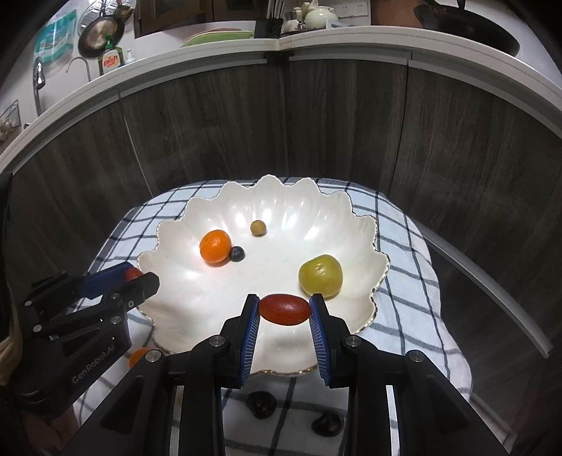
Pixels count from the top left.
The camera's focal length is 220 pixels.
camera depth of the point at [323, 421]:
132 millimetres
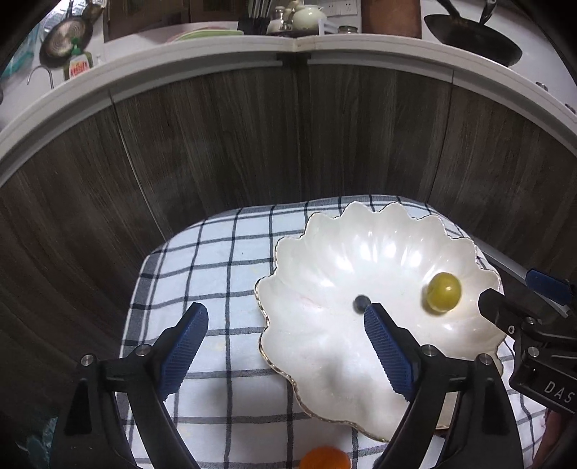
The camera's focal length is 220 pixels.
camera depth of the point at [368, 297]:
254 millimetres
